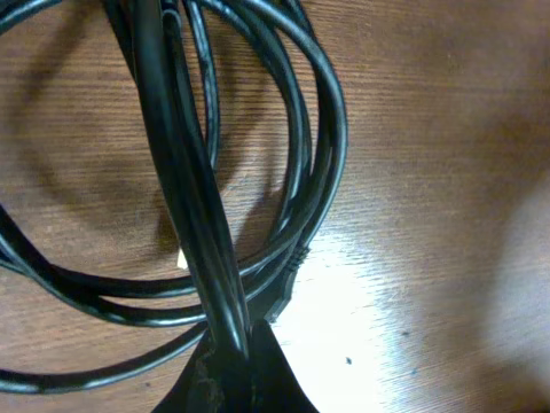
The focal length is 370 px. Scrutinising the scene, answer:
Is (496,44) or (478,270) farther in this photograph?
(478,270)

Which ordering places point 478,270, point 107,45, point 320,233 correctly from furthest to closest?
point 478,270
point 320,233
point 107,45

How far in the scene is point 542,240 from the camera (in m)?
0.247

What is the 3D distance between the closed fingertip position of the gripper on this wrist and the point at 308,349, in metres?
0.114

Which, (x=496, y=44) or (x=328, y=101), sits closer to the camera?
(x=328, y=101)

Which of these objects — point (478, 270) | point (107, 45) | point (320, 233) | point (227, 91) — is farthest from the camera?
point (478, 270)

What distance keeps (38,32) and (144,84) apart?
3.44 inches

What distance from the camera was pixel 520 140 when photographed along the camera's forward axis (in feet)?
0.718

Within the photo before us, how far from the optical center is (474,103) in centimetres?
20.0

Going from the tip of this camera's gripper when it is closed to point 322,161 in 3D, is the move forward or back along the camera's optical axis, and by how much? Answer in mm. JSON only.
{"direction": "forward", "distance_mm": 54}

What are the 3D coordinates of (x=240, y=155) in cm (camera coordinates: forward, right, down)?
(16.0, -1.5, -2.2)

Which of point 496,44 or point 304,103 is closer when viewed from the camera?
point 304,103

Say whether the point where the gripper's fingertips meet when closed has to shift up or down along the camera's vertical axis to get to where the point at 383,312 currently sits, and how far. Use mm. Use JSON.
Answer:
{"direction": "down", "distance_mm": 25}

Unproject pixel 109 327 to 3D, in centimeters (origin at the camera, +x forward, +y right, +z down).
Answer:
(15.5, -7.2, 5.2)

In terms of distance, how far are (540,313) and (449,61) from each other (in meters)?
0.189

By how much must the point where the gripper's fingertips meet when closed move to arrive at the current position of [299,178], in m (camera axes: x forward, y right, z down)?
(0.062, 0.018, -0.046)

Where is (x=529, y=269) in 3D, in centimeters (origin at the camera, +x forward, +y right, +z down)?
(24.9, 16.3, 4.0)

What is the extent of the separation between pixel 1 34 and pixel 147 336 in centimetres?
12.9

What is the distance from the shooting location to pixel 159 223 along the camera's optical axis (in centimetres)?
15.3

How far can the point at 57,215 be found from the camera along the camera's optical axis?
0.137 meters

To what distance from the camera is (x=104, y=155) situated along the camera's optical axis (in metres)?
0.139

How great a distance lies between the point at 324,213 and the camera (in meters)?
0.158

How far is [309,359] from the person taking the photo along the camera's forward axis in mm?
200

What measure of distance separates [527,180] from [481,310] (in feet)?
0.274

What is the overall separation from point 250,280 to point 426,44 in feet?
0.452

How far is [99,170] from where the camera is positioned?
13.9 centimetres

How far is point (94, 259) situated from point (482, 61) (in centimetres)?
20.8
